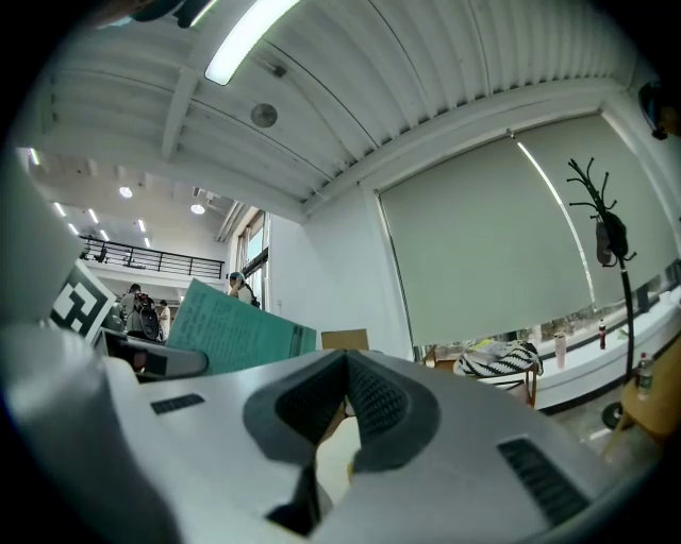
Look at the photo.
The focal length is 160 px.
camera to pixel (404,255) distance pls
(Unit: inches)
I'd estimate 62.5 inches.
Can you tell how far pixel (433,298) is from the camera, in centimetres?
Somewhere near 136.6 centimetres.
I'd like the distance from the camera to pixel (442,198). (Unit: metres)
It's about 1.392 metres away.
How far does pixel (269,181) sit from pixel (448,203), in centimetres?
About 209.7 centimetres.
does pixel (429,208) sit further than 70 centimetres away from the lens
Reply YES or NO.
YES
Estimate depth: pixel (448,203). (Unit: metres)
Approximately 1.350 metres.
